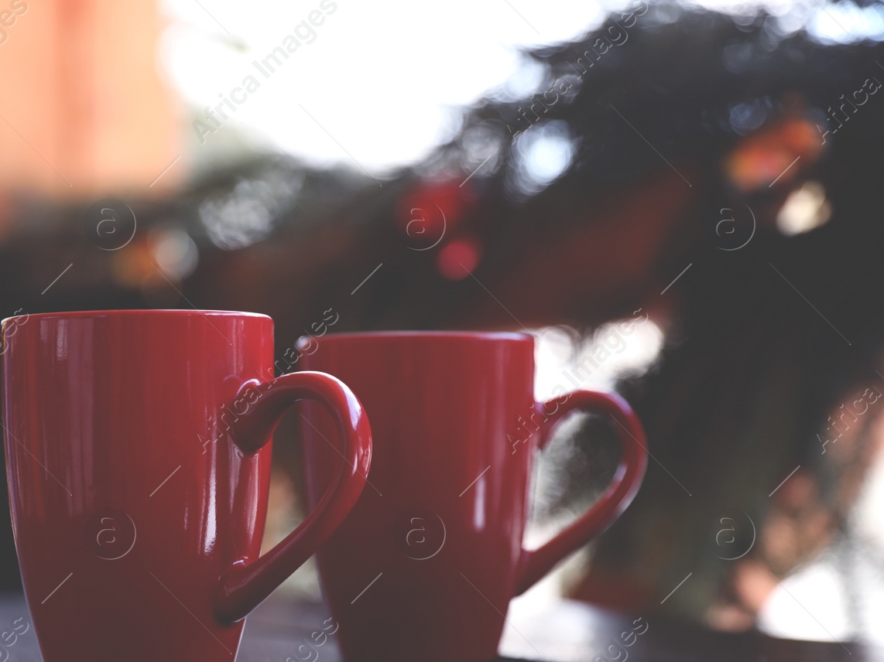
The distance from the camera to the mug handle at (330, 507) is 50 centimeters.
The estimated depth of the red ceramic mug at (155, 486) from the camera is 51 centimeters.
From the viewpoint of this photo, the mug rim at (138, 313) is 51 centimeters away.
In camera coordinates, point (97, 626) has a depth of 51 centimeters.
